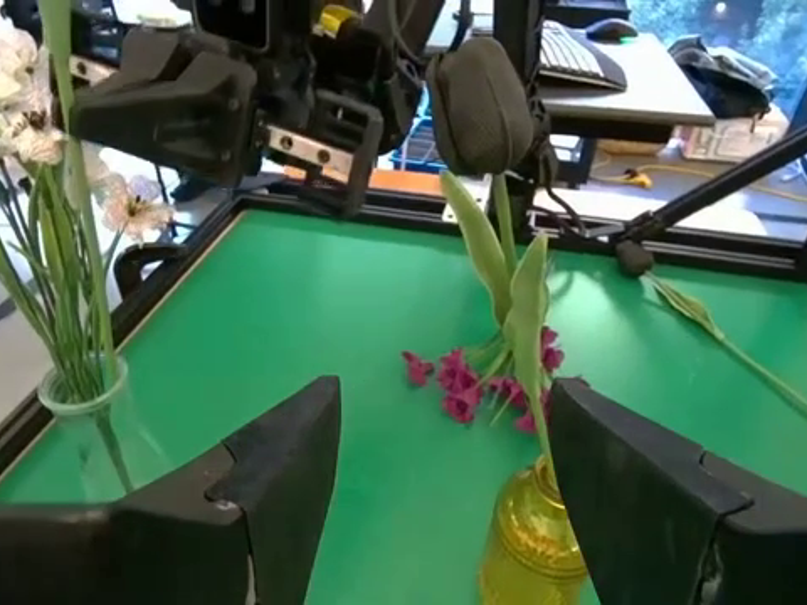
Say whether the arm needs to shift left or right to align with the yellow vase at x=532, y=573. Pretty sure it's right.
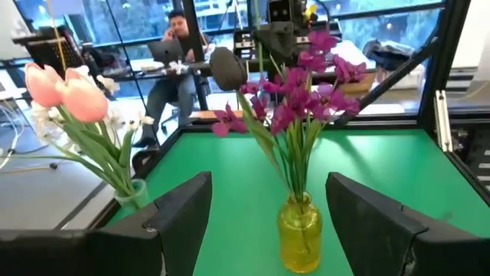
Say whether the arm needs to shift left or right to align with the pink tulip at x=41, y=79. Pretty sure it's left.
